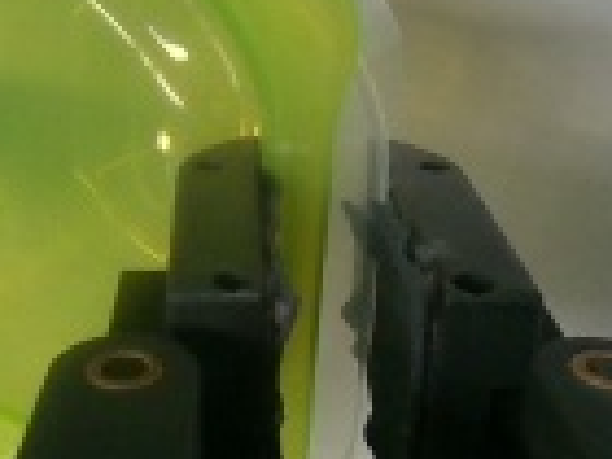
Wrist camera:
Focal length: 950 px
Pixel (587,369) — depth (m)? Maybe 0.076 m.
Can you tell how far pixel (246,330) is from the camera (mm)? Around 77 mm.
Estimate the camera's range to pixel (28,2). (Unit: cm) It's roughly 12.9 cm from the lens.
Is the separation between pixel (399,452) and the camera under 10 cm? Yep.
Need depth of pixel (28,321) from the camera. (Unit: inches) Its depth is about 6.1 in.
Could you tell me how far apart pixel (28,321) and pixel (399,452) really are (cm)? roughly 9.0 cm
